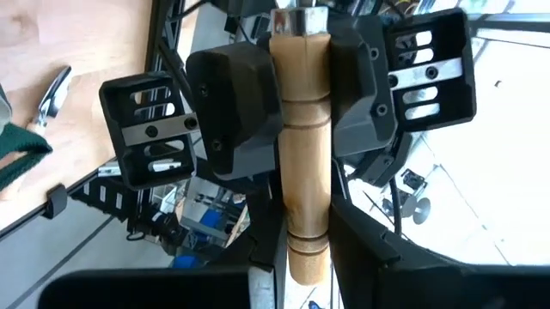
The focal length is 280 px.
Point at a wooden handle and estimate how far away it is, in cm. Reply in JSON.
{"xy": [298, 51], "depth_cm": 7.4}
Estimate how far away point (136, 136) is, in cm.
14.0
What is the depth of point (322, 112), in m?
0.082
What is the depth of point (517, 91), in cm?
269.8
